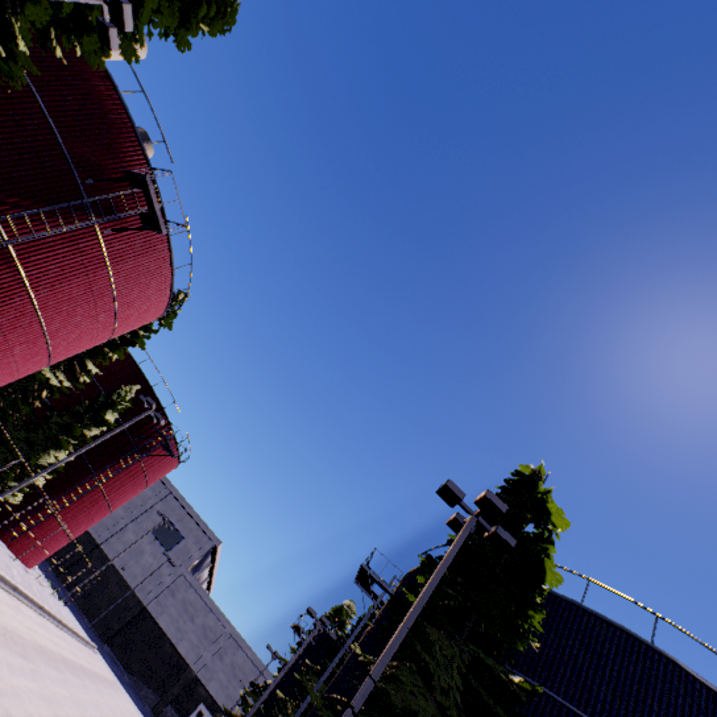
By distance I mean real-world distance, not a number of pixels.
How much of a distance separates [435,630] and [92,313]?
64.5ft

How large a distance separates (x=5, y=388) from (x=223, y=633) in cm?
4386

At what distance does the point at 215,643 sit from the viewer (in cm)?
5409

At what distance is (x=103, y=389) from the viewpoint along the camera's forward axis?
106ft

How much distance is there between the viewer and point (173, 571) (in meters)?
57.8

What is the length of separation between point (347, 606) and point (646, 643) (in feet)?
123

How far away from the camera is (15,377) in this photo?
2123 cm

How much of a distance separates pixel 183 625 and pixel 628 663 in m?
56.4

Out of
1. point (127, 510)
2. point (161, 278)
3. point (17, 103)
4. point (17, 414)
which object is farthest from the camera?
point (127, 510)

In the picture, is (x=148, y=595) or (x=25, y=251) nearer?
(x=25, y=251)

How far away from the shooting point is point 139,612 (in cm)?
5396

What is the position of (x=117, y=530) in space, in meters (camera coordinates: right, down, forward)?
(-31.73, 22.61, 58.35)

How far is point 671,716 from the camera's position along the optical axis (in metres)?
12.0

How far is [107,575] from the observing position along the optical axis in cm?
5560

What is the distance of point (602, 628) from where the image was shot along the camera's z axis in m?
13.8

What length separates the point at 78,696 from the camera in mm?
19415

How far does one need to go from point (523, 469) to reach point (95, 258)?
20025 mm

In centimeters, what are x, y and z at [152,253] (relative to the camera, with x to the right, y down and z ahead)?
(-997, -516, 2068)

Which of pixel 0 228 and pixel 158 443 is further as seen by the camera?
pixel 158 443

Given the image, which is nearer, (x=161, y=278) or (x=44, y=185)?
(x=44, y=185)

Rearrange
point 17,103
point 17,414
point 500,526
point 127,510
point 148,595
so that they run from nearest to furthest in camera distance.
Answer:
point 500,526
point 17,103
point 17,414
point 148,595
point 127,510

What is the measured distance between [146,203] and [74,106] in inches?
166

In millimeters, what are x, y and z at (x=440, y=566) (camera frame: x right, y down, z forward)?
(2146, 5280, 10991)
